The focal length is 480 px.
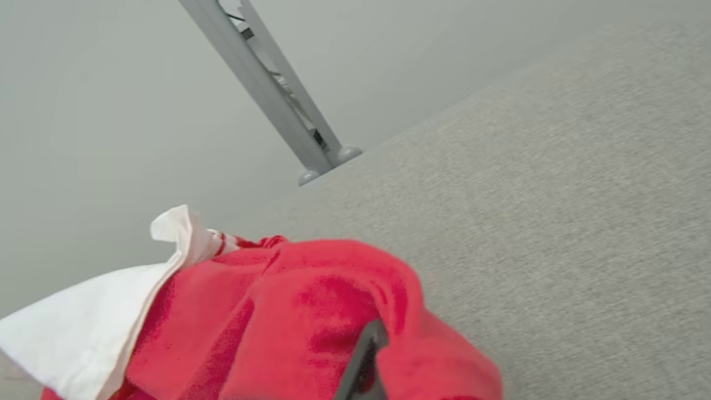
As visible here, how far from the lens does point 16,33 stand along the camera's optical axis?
62.5cm

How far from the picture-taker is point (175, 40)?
25.24 inches

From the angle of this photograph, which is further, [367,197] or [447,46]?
[447,46]

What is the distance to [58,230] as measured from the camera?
31.12 inches

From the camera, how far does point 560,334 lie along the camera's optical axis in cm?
20.7

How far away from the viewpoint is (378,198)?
0.371 m

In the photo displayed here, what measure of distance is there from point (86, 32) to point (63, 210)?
0.948ft

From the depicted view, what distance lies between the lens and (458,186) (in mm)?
330

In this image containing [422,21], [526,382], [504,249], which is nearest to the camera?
[526,382]

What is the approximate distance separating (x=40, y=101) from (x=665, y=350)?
75.3 cm

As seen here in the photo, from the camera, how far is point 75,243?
2.653 feet

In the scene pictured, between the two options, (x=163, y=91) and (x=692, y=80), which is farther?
(x=163, y=91)

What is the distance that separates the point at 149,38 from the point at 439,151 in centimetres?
44.0

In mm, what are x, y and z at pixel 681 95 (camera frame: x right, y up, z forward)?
(202, 65, 292)

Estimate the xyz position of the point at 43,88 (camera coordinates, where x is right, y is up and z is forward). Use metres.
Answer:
(-0.402, 0.143, 0.665)

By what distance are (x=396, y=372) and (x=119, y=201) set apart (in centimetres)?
78.3

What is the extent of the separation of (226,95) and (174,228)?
0.477 m

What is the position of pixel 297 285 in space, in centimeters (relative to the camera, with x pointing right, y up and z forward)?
(-1.5, -2.2, 12.4)

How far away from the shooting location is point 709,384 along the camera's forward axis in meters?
0.163

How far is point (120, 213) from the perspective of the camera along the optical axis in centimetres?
78.0

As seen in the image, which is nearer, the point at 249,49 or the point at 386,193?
the point at 386,193

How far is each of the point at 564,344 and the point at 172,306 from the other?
170mm

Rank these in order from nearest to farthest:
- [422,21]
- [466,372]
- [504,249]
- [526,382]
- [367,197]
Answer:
[466,372]
[526,382]
[504,249]
[367,197]
[422,21]
